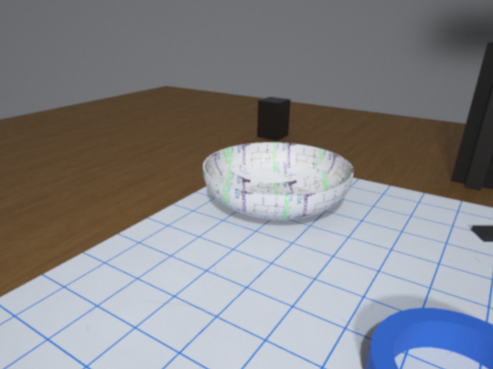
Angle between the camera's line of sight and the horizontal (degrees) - 23 degrees
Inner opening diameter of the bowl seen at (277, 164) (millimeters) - 170 millimetres
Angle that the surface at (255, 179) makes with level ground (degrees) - 28 degrees
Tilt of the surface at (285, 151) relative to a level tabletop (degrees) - 81 degrees
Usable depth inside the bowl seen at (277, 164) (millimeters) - 45 millimetres
